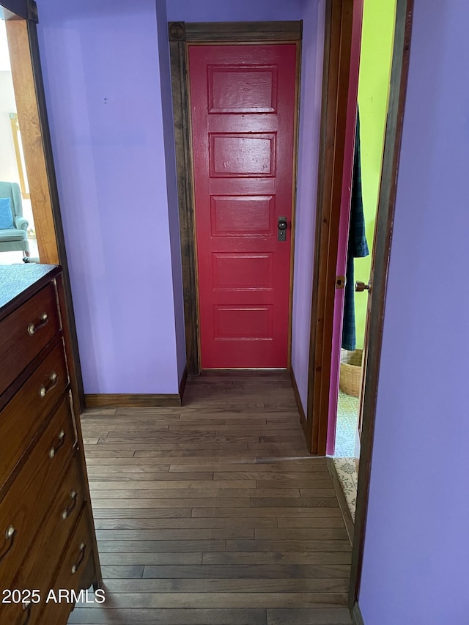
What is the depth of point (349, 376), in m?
2.902
